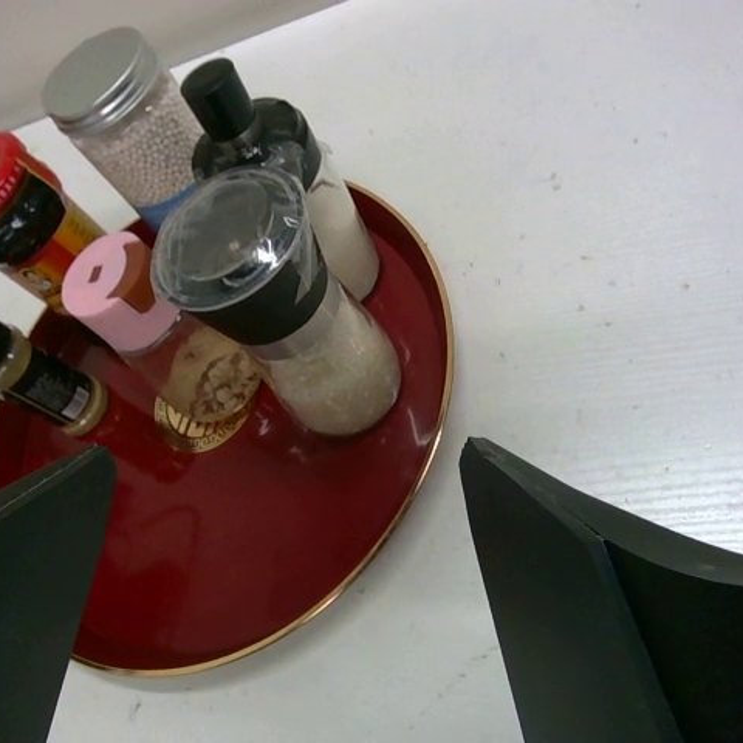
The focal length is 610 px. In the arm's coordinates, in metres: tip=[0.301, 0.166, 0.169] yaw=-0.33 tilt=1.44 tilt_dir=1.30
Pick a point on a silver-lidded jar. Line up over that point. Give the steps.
Silver-lidded jar: at (112, 96)
Spot straight below the gripper: (439, 583)
Error right in the picture ≈ -0.081 m
Error up in the picture ≈ 0.183 m
Picture right, in the arm's axes = (cos(yaw), sin(yaw)) = (cos(-0.33), sin(-0.33)) = (0.946, -0.324)
Picture up, in the arm's axes = (-sin(yaw), cos(yaw)) = (0.324, 0.946)
Move = error right × picture right + error up × picture up = -0.081 × (0.946, -0.324) + 0.183 × (0.324, 0.946) = (-0.017, 0.199) m
Goal = tip + move = (0.301, 0.166) + (-0.017, 0.199) = (0.284, 0.365) m
Distance to move = √((-0.017)² + 0.199²) = 0.200 m
Lined up before moving (within 0.02 m)? 0.200 ≥ 0.02, so no
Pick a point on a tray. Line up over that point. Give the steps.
Tray: at (243, 527)
Spot straight below the gripper: (439, 583)
Error right in the picture ≈ -0.095 m
Error up in the picture ≈ 0.037 m
Picture right, in the arm's axes = (cos(yaw), sin(yaw)) = (cos(-0.33), sin(-0.33)) = (0.946, -0.324)
Picture up, in the arm's axes = (-sin(yaw), cos(yaw)) = (0.324, 0.946)
Move = error right × picture right + error up × picture up = -0.095 × (0.946, -0.324) + 0.037 × (0.324, 0.946) = (-0.078, 0.066) m
Goal = tip + move = (0.301, 0.166) + (-0.078, 0.066) = (0.223, 0.232) m
Distance to move = √((-0.078)² + 0.066²) = 0.102 m
Lined up before moving (within 0.02 m)? 0.102 ≥ 0.02, so no
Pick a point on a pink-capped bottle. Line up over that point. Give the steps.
Pink-capped bottle: at (195, 367)
Spot straight below the gripper: (439, 583)
Error right in the picture ≈ -0.099 m
Error up in the picture ≈ 0.107 m
Picture right, in the arm's axes = (cos(yaw), sin(yaw)) = (cos(-0.33), sin(-0.33)) = (0.946, -0.324)
Picture up, in the arm's axes = (-sin(yaw), cos(yaw)) = (0.324, 0.946)
Move = error right × picture right + error up × picture up = -0.099 × (0.946, -0.324) + 0.107 × (0.324, 0.946) = (-0.059, 0.133) m
Goal = tip + move = (0.301, 0.166) + (-0.059, 0.133) = (0.242, 0.299) m
Distance to move = √((-0.059)² + 0.133²) = 0.145 m
Lined up before moving (within 0.02 m)? 0.145 ≥ 0.02, so no
